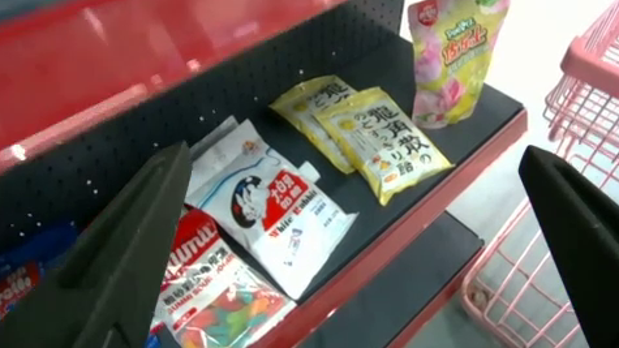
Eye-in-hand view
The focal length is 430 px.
[request] Pick the nearer of the spot at column 31, row 127 and the snack bags at pixel column 365, row 144.
[reply] The spot at column 31, row 127.
[request] Find out if the spot at column 314, row 273 is farther than 30 centimetres from the camera
Write 1 for yes and 0 for no.
[reply] 1
[request] Please compute the straight-line distance between the spot at column 43, row 69 and the snack bags at pixel column 365, row 144. I need it in cm. A rough figure will do. Don't use digits.
[reply] Fifty-one centimetres.
[request] From where the camera sits, does the spot at column 218, row 209 lie nearer than the spot at column 433, row 303? Write 1 for yes and 0 for no.
[reply] 1
[request] depth of the spot at column 528, row 241
I need it in cm. A rough figure will do. Don't use digits.
[reply] One hundred three centimetres.
[request] Estimate how far from the lens the spot at column 43, row 69 is. I need it in cm. A rough figure will do. Don't use digits.
[reply] Sixteen centimetres.
[request] The spot at column 273, row 16 is how far from the camera (cm)? A rough figure will do. Don't use digits.
[reply] Twenty centimetres.
